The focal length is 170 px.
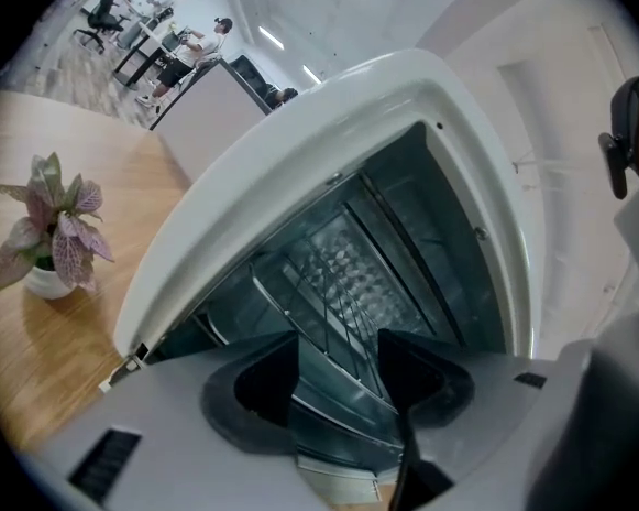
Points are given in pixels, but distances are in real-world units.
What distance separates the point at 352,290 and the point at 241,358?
281 millimetres

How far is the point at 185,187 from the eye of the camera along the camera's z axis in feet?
0.98

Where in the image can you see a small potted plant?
(52,230)

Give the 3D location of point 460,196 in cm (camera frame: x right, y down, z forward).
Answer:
(6.0, -2.5, 5.5)

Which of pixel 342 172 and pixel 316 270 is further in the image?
pixel 316 270

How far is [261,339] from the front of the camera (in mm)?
74

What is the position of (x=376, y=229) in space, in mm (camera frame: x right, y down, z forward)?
(83, -38, 231)

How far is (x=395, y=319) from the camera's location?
328mm

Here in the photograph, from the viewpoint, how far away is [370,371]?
0.30 m

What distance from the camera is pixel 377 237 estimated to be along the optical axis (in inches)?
9.31

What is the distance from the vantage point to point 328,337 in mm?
300

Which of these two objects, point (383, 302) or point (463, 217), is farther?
point (383, 302)

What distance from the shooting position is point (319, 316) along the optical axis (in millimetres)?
306

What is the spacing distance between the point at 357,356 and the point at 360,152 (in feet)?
1.21

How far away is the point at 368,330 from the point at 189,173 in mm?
547

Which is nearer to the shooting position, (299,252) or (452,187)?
(452,187)

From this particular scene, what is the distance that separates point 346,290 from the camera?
1.042 feet
